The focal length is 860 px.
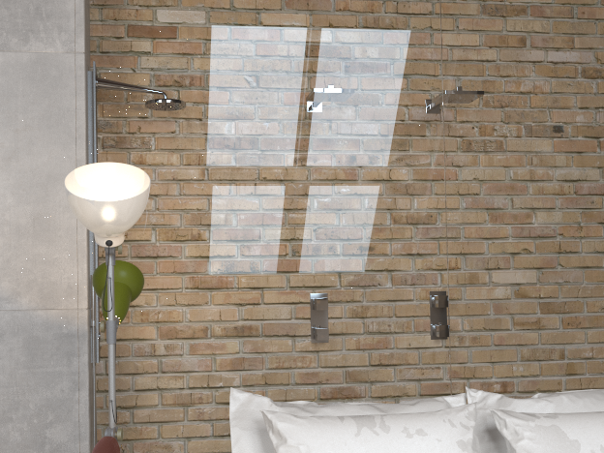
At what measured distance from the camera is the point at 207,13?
3262 millimetres

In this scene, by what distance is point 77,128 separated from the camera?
3.14 meters

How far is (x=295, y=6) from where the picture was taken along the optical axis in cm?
333

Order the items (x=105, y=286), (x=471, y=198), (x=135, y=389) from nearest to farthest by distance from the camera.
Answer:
(x=105, y=286) < (x=135, y=389) < (x=471, y=198)

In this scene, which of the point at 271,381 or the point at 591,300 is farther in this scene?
the point at 591,300

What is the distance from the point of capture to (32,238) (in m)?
3.68

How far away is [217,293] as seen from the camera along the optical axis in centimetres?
318

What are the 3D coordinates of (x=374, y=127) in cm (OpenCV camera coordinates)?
(28, -38, 335)

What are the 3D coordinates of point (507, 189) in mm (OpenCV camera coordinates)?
(809, -145, 3430)

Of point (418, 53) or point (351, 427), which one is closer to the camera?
point (351, 427)

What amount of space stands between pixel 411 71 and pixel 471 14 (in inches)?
13.5

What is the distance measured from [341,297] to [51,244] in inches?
52.1

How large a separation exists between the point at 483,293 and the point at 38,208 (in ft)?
6.28

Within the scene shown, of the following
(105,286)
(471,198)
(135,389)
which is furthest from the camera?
(471,198)

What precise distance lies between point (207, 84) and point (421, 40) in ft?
2.83

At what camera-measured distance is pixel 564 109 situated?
3.50 meters

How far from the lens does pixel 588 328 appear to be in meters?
3.45

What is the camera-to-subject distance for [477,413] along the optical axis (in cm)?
307

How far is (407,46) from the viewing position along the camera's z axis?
3399mm

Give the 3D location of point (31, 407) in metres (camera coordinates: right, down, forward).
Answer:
(-1.17, 0.78, 3.62)

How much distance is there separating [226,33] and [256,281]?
0.95 m

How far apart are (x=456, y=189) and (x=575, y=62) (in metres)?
0.72
